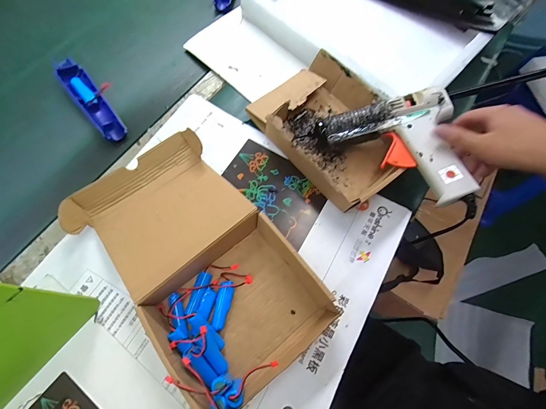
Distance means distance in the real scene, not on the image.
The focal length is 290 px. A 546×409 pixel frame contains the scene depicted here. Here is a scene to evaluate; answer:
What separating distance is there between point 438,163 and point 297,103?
20.7 centimetres

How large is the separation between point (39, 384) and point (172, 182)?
260 mm

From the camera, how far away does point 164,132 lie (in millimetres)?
413

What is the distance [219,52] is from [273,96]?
5.15 inches

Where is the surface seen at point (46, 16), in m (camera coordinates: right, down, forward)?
(-0.392, -0.324, 0.494)

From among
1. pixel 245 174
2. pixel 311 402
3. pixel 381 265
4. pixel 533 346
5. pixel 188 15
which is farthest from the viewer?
pixel 533 346

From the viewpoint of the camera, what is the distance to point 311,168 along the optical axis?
1.195 ft

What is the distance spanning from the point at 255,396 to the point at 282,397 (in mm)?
29

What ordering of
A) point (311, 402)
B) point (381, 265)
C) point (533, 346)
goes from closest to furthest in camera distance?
point (311, 402)
point (381, 265)
point (533, 346)

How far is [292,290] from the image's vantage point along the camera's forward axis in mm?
350

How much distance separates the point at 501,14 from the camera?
0.522 metres

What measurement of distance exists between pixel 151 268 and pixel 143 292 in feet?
0.091

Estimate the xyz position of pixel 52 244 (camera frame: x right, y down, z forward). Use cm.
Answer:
(-27.5, 5.0, 35.6)

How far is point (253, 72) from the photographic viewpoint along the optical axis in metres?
0.462

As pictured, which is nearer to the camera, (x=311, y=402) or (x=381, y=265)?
(x=311, y=402)

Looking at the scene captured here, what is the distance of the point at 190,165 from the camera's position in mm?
399

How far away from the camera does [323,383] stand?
1.034 feet

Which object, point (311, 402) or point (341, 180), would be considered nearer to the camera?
point (311, 402)

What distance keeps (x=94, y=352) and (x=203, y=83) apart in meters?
0.392

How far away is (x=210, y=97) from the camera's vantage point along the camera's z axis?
45.3 cm

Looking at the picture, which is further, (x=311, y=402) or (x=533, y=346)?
(x=533, y=346)

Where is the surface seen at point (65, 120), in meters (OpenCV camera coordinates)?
(-0.304, -0.123, 0.420)

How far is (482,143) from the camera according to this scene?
31.6 centimetres
